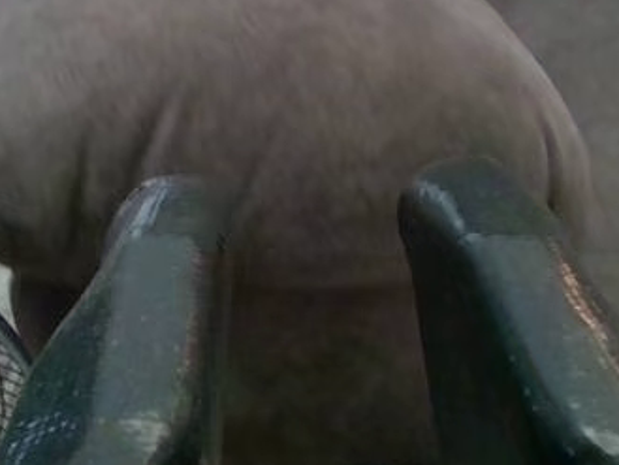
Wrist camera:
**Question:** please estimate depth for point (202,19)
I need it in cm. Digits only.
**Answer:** 25.5

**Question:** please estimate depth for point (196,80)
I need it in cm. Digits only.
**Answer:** 24.6

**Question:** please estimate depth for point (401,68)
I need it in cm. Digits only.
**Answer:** 26.5

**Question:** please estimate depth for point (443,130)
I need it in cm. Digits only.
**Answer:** 26.6

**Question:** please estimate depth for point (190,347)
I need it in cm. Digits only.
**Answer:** 6.3

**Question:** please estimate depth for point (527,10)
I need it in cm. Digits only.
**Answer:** 47.3

